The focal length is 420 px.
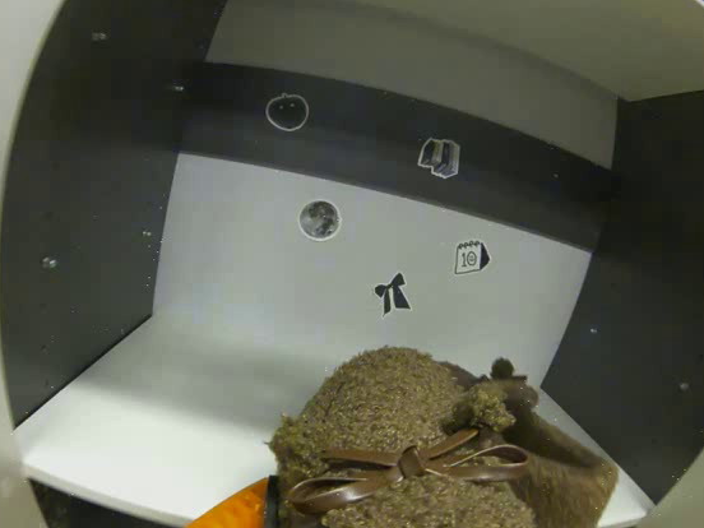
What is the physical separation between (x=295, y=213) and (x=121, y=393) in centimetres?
26.9

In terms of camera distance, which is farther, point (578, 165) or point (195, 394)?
point (578, 165)

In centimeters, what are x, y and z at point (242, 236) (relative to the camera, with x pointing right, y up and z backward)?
(-11.7, 3.5, -43.0)

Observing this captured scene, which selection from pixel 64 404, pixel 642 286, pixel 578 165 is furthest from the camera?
pixel 578 165

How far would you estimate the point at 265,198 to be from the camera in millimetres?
423

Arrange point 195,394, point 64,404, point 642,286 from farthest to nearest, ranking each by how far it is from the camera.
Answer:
1. point 642,286
2. point 195,394
3. point 64,404

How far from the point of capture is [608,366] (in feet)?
1.235

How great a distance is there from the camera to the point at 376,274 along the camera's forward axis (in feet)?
1.489

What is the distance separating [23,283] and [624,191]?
0.583 meters

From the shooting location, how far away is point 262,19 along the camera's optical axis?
37.4cm

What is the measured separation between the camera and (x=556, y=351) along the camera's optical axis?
49.3 cm

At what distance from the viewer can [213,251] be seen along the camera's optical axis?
430 millimetres

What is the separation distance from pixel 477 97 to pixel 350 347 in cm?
36.3

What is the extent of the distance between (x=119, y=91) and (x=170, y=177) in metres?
0.182

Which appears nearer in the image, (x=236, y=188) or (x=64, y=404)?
(x=64, y=404)

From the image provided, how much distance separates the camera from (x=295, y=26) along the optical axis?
1.249ft

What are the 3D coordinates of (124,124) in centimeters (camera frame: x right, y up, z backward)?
(-15.8, 12.0, -24.6)

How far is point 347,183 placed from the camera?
0.429m

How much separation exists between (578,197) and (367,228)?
27.6 cm

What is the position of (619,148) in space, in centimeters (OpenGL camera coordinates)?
(35.5, 17.8, -43.4)

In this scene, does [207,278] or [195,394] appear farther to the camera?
[207,278]

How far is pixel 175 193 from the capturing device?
0.410m

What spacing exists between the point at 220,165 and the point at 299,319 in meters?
0.215
